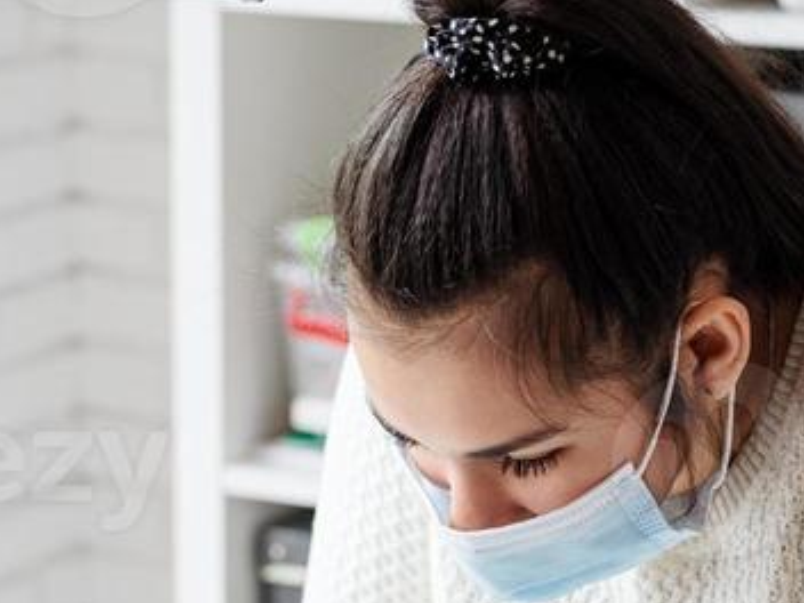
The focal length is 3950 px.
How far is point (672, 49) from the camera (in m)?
1.973
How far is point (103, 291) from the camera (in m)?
3.455
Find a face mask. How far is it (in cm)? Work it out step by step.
Location: (581, 526)
Endpoints: (464, 567), (725, 473)
Size in pixels = √((725 − 464)² + (567 − 473)²) = 277 px
Actual size ≈ 14.1 cm
Distance = focal length × actual size ÷ size in pixels = 3950 × 14.1 ÷ 277 = 201.1 cm
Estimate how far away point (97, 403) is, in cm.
348.8
